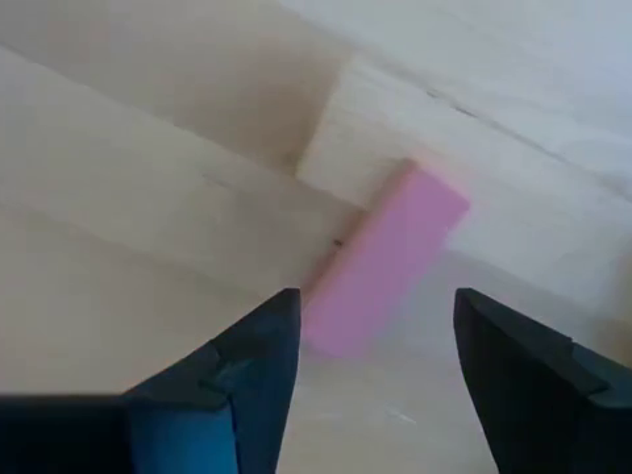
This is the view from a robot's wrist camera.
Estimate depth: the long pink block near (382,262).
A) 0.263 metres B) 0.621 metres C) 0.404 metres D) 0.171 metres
D
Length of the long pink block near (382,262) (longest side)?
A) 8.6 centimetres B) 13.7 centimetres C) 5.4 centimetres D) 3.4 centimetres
A
